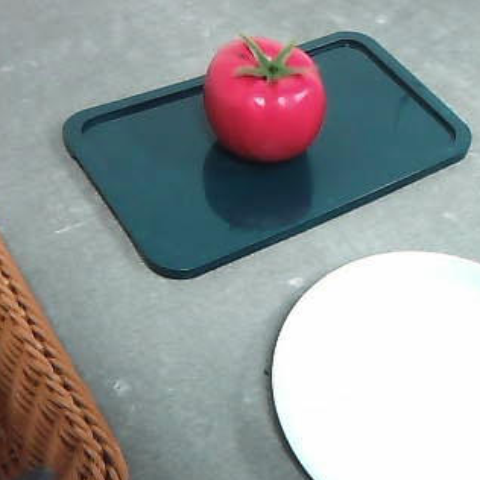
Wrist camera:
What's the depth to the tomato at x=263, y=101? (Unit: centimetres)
approx. 43.6 centimetres
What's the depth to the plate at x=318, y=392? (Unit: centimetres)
approx. 38.1 centimetres
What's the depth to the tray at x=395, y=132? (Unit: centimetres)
approx. 52.1 centimetres
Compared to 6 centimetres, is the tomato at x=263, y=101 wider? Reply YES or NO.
YES
